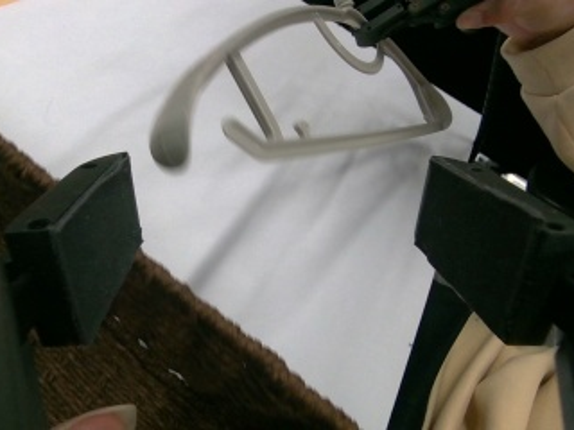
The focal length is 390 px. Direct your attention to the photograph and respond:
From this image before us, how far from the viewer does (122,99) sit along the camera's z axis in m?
0.36

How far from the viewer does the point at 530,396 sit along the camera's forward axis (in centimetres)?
36.2

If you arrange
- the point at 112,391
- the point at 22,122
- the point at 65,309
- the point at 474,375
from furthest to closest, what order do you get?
the point at 474,375 → the point at 22,122 → the point at 112,391 → the point at 65,309

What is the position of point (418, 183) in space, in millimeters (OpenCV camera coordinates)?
(150, -36, 459)

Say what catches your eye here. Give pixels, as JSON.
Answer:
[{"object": "hanger", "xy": [280, 142]}]

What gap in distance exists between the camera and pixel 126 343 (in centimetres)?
24.0

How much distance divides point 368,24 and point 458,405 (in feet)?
1.14

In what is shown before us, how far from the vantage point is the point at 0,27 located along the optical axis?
352 mm

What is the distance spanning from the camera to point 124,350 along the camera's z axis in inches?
9.45

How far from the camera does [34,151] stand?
293mm

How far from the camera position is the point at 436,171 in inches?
3.99

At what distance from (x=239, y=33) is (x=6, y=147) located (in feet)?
1.22

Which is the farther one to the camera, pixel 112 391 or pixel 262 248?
pixel 262 248

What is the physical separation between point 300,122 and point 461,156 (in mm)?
228

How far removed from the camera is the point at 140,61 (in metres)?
0.40

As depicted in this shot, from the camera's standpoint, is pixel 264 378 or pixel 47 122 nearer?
pixel 264 378

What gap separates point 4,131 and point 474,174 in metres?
0.34

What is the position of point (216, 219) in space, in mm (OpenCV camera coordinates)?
(-60, 4, 325)
